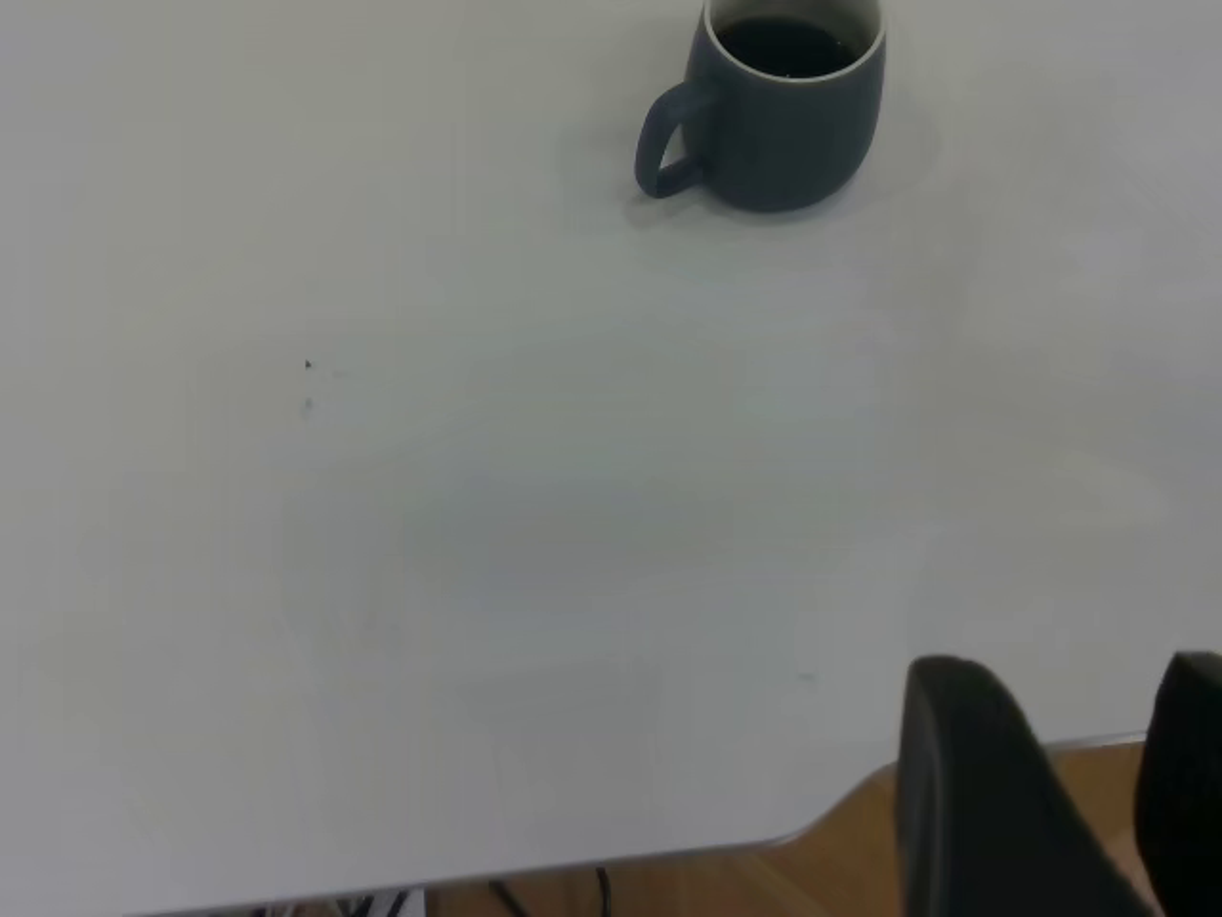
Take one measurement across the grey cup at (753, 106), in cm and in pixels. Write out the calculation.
True size ≈ 10.3 cm
Edge pixels: (652, 106), (879, 106)
Size in the image = 879 - 652 = 227 px
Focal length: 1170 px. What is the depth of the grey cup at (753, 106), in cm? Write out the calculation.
Depth = focal length × true size / size in the image = 1170 × 10.3 / 227 = 53.1 cm
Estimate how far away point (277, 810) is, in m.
0.456
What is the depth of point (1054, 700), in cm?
46.4
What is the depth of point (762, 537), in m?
0.497
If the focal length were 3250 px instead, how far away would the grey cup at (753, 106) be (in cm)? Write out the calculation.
Depth = focal length × true size / size in the image = 3250 × 10.3 / 227 = 147.5 cm
